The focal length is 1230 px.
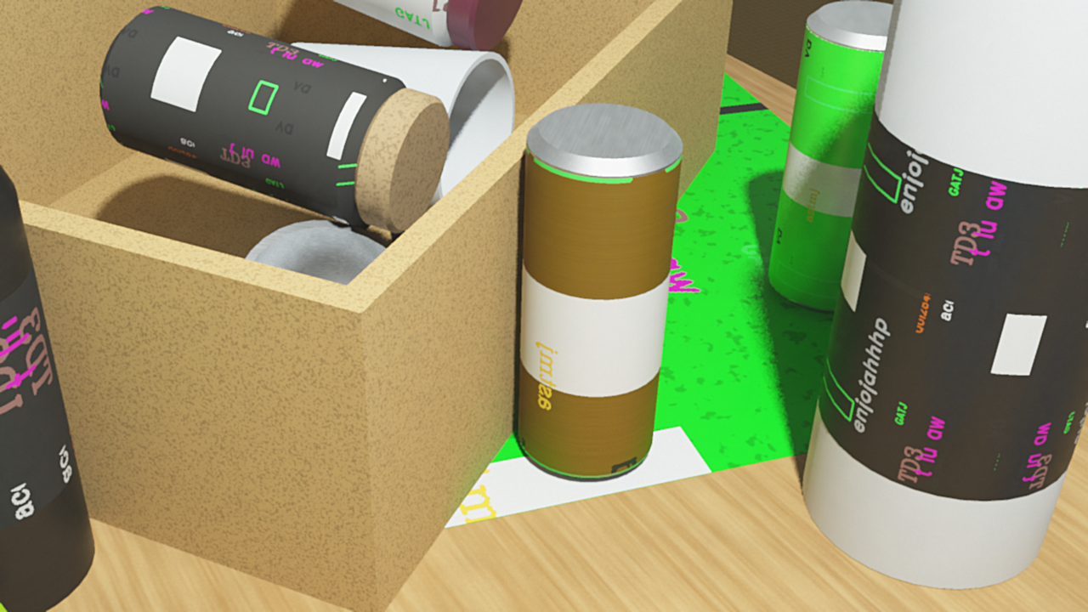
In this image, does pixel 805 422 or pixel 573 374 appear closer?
pixel 573 374

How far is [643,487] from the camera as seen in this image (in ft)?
1.522

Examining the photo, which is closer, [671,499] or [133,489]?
[133,489]

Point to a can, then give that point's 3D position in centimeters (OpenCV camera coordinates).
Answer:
(595,286), at (1.7, -0.7, 41.5)

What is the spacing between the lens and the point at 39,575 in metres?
0.395

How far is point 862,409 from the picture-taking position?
40.8 centimetres

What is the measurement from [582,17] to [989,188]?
388 millimetres

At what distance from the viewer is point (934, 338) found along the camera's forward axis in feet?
1.237

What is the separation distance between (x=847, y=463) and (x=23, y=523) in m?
0.270

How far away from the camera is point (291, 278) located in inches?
13.91

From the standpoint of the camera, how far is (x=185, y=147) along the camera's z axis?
486 mm

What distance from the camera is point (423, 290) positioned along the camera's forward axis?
0.375 m

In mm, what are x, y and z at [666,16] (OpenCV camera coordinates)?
(56, -131, 555)

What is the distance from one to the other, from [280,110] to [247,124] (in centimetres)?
1.4

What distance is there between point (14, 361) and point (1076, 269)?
31.0cm

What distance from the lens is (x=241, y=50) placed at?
1.573 ft

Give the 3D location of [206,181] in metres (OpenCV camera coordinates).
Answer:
(-0.181, -0.067, 0.656)

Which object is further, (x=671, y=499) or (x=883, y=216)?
(x=671, y=499)
